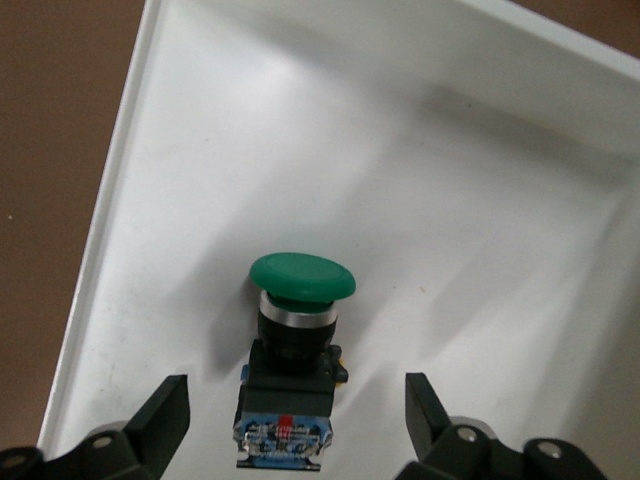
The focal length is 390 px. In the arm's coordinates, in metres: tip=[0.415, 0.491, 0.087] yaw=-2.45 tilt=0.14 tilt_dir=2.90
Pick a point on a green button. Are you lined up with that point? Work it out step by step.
Green button: at (297, 345)
Where the gripper would land: (296, 382)
Error right in the picture ≈ 0.000 m
Error up in the picture ≈ 0.030 m
Picture right, in the arm's axes = (cos(yaw), sin(yaw)) = (cos(-2.45), sin(-2.45)) = (-0.770, -0.638)
Picture up, in the arm's axes = (-sin(yaw), cos(yaw)) = (0.638, -0.770)
Move = error right · picture right + error up · picture up = 0.000 · (-0.770, -0.638) + 0.030 · (0.638, -0.770) = (0.019, -0.023) m
New position = tip + move = (0.415, 0.491) + (0.019, -0.023) = (0.434, 0.468) m
Length of the move = √(0.019² + (-0.023)²) = 0.030 m
Lined up (within 0.02 m)? 0.030 ≥ 0.02, so no
